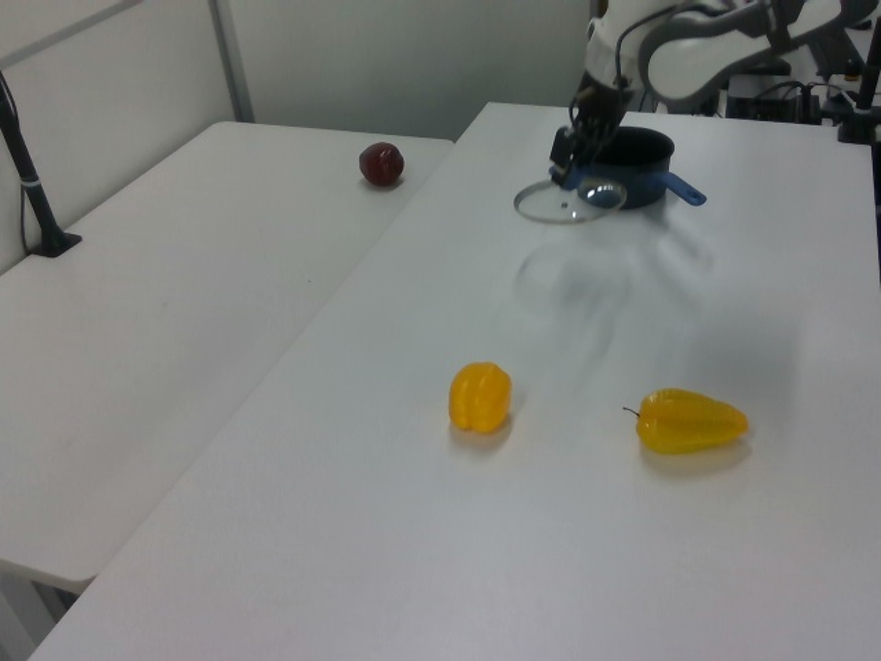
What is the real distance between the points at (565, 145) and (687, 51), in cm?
25.4
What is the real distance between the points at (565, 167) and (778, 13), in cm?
38.8
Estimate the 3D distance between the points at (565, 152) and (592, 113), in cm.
6.4
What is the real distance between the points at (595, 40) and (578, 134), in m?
0.137
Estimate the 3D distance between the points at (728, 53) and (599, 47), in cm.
20.1
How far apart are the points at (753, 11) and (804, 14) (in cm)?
5.1
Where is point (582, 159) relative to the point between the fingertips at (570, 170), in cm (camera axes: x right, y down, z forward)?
2.0, -1.9, 1.0
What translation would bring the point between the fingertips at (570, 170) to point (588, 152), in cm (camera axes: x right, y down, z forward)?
2.6, -2.6, -0.3
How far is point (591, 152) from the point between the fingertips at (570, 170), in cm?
4.0
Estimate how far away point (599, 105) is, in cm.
113.7
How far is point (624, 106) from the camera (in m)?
1.147
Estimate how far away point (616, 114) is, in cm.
115.0
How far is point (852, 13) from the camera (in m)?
0.870
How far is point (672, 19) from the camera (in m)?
0.951
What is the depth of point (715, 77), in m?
0.956
